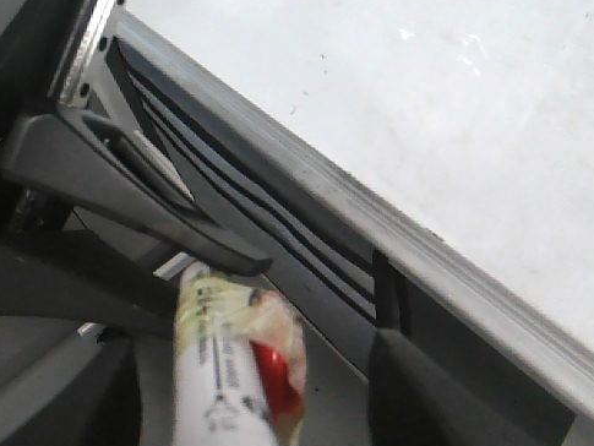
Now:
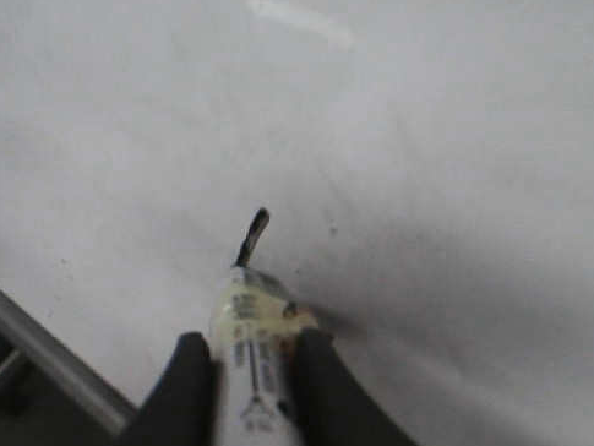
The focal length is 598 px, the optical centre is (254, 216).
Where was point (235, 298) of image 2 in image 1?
moved
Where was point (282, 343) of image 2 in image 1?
on the gripper
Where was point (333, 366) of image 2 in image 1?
on the gripper
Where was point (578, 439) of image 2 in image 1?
out of view
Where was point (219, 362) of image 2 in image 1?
on the gripper
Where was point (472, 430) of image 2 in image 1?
out of view
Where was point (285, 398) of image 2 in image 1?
on the gripper
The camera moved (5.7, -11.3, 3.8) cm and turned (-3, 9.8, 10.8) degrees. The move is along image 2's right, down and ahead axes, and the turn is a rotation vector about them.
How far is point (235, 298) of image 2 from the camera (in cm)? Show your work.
In image 1: it moved, so can't triangulate
Estimated depth ≈ 11.5 cm
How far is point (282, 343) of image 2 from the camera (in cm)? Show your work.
In image 1: it moves with the camera, so can't triangulate
Estimated depth ≈ 10.4 cm
